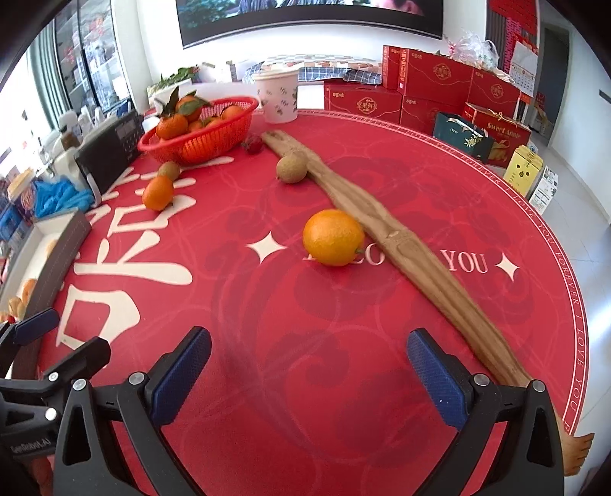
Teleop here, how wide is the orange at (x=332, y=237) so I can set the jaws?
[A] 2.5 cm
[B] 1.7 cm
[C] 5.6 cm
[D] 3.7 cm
D
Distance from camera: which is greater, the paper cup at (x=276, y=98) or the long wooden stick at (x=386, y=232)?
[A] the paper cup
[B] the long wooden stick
A
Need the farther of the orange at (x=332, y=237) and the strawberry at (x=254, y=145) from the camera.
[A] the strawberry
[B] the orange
A
